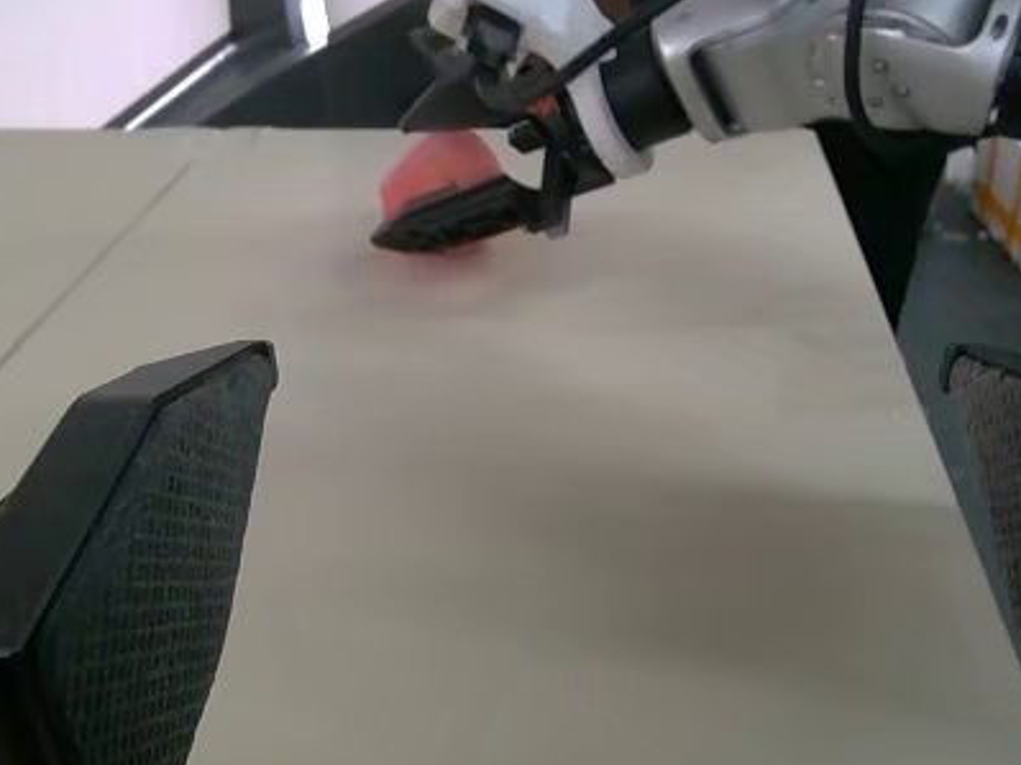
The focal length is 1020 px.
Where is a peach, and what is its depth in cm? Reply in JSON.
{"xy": [443, 165], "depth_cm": 47.6}
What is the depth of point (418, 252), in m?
0.486
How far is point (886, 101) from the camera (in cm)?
34.3
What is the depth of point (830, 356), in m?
0.394
